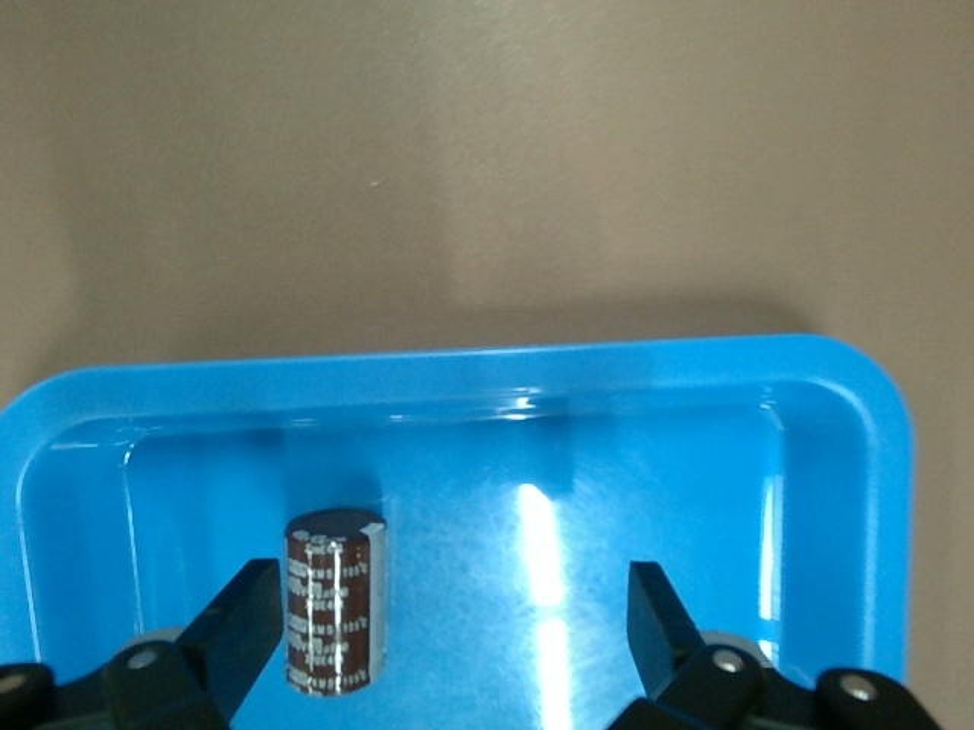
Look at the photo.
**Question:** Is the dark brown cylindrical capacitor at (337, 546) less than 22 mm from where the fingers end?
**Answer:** Nope

